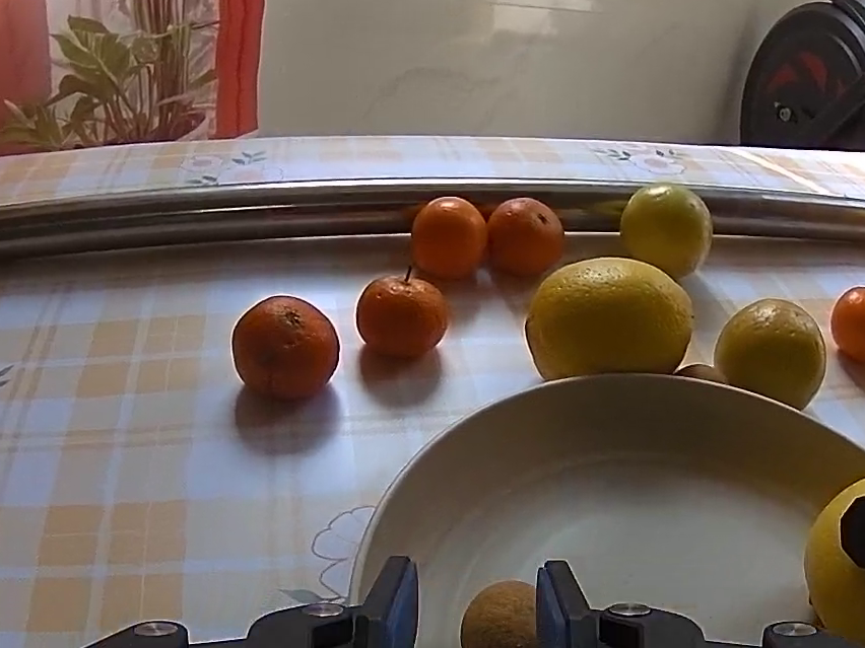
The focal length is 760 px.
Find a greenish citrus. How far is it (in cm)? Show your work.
Location: (665, 230)
Endpoints: (625, 206), (710, 248)
Span in the image = sqrt((710 - 625)**2 + (248 - 206)**2) = 95 px
Physical span ~ 4.7 cm
Distance from the camera = focal length * physical span / span in the image = 760 * 4.7 / 95 = 37.6 cm
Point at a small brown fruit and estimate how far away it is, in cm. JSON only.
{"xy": [502, 634], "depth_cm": 17.7}
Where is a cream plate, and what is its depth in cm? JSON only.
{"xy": [587, 502], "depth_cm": 24.7}
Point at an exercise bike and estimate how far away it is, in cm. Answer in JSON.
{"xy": [841, 67], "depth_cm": 113.6}
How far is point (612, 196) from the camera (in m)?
0.38
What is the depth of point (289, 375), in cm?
26.4
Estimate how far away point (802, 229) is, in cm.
41.7
